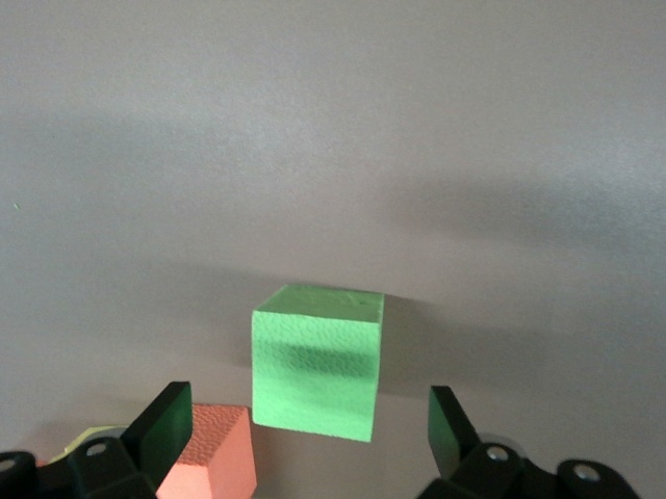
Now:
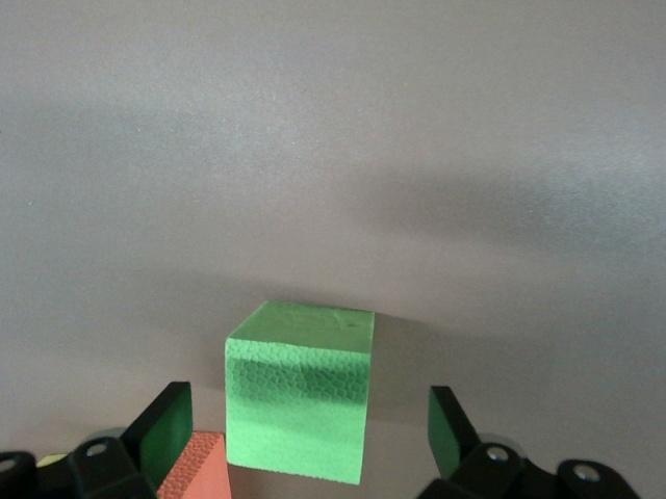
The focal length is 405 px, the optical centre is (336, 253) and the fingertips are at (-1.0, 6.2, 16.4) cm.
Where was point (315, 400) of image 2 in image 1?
[330, 365]
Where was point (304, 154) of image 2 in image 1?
[320, 151]
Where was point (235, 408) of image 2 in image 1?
[260, 373]
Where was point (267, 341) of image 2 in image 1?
[289, 313]
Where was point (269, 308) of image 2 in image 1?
[289, 289]
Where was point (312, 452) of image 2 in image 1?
[328, 413]
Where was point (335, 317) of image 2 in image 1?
[348, 297]
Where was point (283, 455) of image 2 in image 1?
[303, 416]
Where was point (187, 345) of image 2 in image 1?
[215, 325]
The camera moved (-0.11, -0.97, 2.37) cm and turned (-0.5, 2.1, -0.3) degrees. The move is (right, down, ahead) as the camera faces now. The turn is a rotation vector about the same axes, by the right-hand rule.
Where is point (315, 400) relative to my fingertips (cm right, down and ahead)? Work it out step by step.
In image 1: (330, 365)
Lens distortion: small
Corrected for the turn = (330, 365) rotated by (0.5, -2.1, 0.3) degrees = (315, 361)
Disparity in y = 361 - 400 = -39 px
Pixels from centre = 361 - 253 = 108 px
Depth = (focal length · move down - pixels from centre · move ahead) / disparity = (405 · (-0.97) - 108 · 2.37) / (-39) = (-392.85 - 255.96) / (-39) = -648.81 / (-39) = 16.6 cm
Right of the camera = (x - centre x) · depth / focal length = (315 - 336) · 16.6 / 405 = -0.9 cm
Down from the camera = (y - centre y) · depth / focal length = (400 - 253) · 16.6 / 405 = 6.0 cm
From the fingertips = (right, down, depth) - fingertips = (-0.9, 6.0, 16.6) - (-1.0, 6.2, 16.4) = (0.1, -0.2, 0.2) cm
Between the fingers? yes
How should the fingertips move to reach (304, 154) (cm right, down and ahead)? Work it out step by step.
In image 1: (320, 151)
Lens distortion: small
Corrected for the turn = (320, 151) rotated by (0.5, -2.1, 0.3) degrees = (306, 147)
Disparity in y = 147 - 154 = -7 px, too small to triangulate
Estimated depth ≈ 20.4 cm
Right of the camera = (x - centre x) · depth / focal length = (304 - 336) · 20.4 / 405 = -1.6 cm
Down from the camera = (y - centre y) · depth / focal length = (154 - 253) · 20.4 / 405 = -5.0 cm
From the fingertips = (right, down, depth) - fingertips = (-1.6, -5.0, 20.4) - (-1.0, 6.2, 16.4) = (-0.6, -11.2, 4.0) cm
Between the fingers? no
